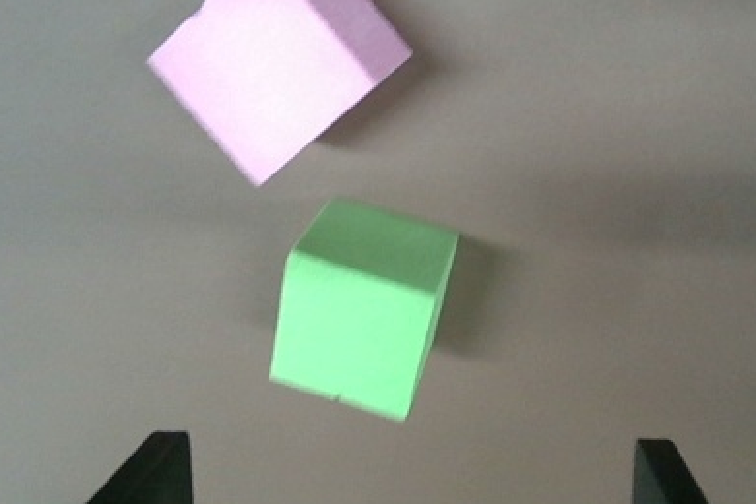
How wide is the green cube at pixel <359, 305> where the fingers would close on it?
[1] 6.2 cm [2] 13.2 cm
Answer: 1
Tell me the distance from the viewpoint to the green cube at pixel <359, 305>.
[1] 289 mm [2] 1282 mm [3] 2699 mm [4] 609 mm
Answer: 1
